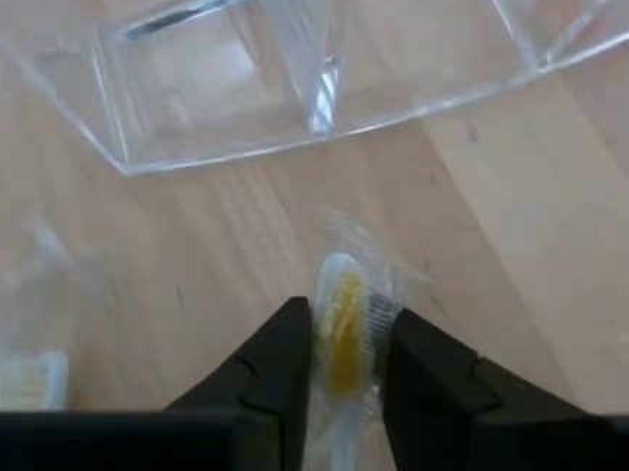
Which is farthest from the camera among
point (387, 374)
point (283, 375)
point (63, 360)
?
point (63, 360)

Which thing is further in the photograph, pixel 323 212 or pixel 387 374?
pixel 323 212

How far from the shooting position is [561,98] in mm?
140

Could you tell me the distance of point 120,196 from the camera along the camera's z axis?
12.6 centimetres

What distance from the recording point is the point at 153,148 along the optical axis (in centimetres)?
13.0

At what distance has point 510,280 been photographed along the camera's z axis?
12.6 centimetres

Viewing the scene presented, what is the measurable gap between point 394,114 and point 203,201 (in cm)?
6.0

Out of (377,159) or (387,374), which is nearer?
(387,374)

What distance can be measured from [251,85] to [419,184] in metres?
0.056

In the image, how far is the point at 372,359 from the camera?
10.0 centimetres

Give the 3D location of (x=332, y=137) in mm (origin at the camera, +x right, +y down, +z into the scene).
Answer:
(5, -28, 133)

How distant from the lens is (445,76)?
0.458 feet

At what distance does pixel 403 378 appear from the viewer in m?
0.082

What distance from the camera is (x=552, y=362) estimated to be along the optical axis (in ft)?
0.398

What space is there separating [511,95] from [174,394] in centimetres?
12.5

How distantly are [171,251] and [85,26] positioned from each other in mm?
76

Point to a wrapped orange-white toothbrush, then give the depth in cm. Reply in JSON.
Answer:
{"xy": [342, 333], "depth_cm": 10.4}

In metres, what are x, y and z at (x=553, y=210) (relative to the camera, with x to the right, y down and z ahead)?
(0.066, -0.007, 0.131)
